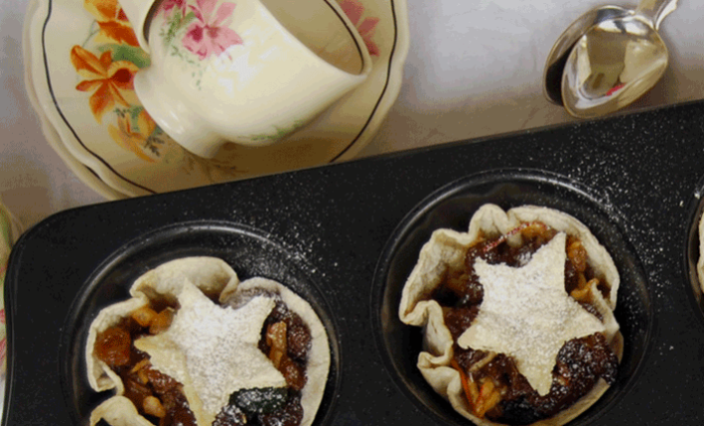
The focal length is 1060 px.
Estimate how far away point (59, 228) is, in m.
0.30
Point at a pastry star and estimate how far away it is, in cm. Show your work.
Location: (529, 314)
Opposite edges: (533, 388), (539, 248)
Size in pixels = √((539 − 533)² + (388 − 248)²) = 140 px
True size ≈ 4.0 cm
Distance from the camera = focal length × true size / size in pixels = 1060 × 4.0 / 140 = 30.3 cm
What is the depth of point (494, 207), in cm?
31.2
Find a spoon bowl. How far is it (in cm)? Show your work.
Location: (612, 67)
Opposite edges: (564, 106), (656, 31)
Size in pixels = √((656 − 564)² + (106 − 31)²) = 119 px
True size ≈ 4.0 cm
Distance from the camera = focal length × true size / size in pixels = 1060 × 4.0 / 119 = 35.6 cm
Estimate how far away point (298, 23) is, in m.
0.33
